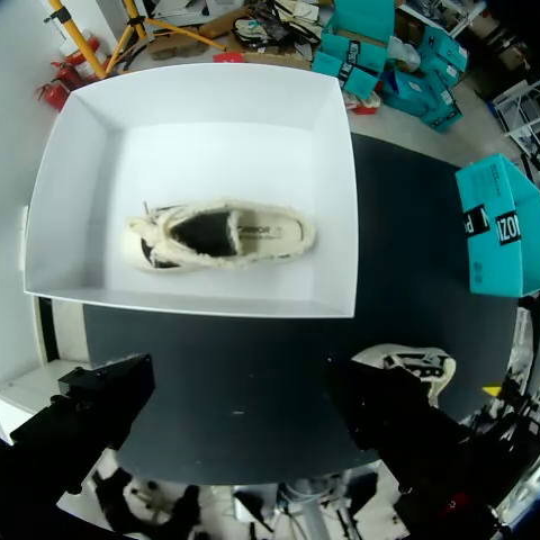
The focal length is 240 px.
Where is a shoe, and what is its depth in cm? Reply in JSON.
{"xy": [232, 235], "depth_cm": 26.0}
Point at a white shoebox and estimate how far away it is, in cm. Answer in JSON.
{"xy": [194, 132], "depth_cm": 33.8}
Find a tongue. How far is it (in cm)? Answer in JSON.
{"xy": [209, 235], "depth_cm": 28.2}
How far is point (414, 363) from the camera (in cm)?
28.9
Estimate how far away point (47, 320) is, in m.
1.082
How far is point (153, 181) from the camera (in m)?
0.339
